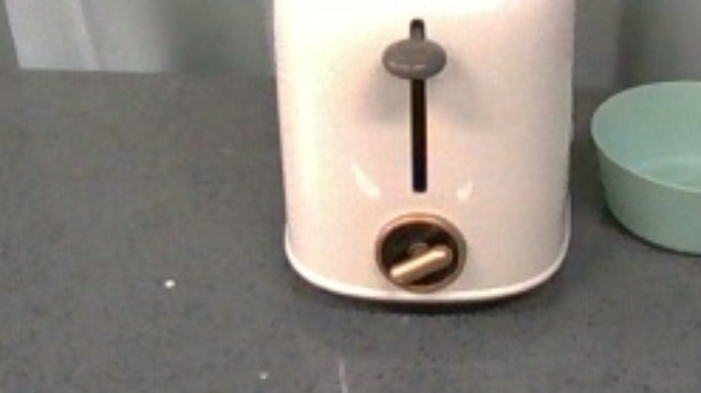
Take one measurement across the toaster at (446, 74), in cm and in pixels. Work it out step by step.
True size: about 12.3 cm
Endpoints: (278, 74), (572, 74)
Size in the image = 572 - 278 = 294 px
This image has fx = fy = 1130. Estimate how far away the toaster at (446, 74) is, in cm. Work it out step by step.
Distance from the camera = focal length * true size / size in the image = 1130 * 12.3 / 294 = 47.3 cm
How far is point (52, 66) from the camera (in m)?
0.759
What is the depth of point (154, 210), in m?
0.605
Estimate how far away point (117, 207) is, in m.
0.607
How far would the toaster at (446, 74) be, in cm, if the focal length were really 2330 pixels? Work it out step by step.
Distance from the camera = focal length * true size / size in the image = 2330 * 12.3 / 294 = 97.5 cm
